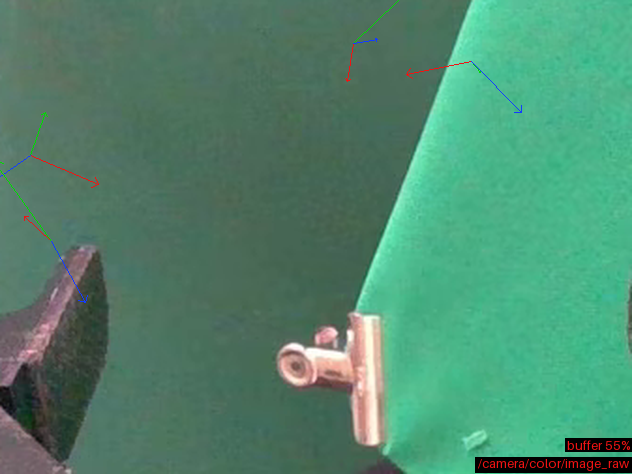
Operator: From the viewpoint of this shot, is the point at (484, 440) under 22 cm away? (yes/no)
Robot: no
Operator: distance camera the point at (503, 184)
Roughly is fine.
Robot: 36 cm
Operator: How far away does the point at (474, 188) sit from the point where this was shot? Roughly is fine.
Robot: 37 cm
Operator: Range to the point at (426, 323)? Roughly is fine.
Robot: 40 cm
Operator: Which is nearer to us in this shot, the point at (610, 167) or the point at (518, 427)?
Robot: the point at (610, 167)
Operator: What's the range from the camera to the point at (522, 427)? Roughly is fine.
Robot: 38 cm
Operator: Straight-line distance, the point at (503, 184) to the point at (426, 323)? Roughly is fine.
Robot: 8 cm
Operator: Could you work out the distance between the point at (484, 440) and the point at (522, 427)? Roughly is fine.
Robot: 2 cm
